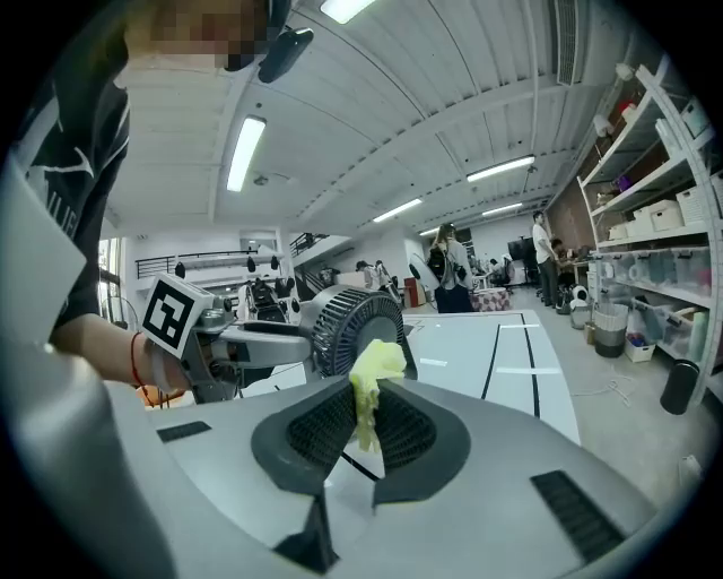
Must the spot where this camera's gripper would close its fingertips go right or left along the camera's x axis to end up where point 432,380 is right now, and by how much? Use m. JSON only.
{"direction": "right", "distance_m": 0.132}

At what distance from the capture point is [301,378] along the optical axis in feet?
1.201

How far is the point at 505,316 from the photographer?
1.639ft

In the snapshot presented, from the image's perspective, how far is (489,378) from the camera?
23.4cm

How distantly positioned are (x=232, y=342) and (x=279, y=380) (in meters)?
0.282

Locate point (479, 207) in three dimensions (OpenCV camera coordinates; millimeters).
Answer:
(3526, -2600, 4328)

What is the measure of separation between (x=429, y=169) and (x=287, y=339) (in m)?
3.673

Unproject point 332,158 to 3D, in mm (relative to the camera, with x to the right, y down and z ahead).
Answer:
(-482, -2022, 2175)

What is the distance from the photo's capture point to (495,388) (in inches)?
8.06

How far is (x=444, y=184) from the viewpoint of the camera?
3.244 metres

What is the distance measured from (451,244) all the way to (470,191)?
330.1 cm

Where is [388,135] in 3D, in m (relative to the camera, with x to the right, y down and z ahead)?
(0.322, -2.151, 1.832)

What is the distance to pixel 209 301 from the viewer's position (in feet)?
0.528

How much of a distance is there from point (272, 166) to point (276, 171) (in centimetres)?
12.0

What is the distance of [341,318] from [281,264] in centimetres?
378.9

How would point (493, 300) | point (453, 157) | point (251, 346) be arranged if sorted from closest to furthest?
point (251, 346) → point (493, 300) → point (453, 157)

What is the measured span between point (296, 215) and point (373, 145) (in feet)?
8.181

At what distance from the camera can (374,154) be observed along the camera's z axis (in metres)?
2.151

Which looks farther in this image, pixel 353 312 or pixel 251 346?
pixel 353 312

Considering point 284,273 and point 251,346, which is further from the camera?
point 284,273

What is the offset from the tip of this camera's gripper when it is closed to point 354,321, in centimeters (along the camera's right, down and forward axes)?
(-0.5, -1.9, 8.8)

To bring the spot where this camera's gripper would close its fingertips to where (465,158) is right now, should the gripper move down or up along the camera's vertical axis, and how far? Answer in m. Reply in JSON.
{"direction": "up", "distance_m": 2.458}

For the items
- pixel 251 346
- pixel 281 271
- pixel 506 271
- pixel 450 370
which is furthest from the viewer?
pixel 506 271

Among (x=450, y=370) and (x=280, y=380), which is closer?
(x=450, y=370)

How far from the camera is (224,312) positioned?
17.4 cm

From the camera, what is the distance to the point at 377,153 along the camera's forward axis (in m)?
2.111

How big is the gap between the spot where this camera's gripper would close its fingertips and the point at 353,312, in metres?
0.092
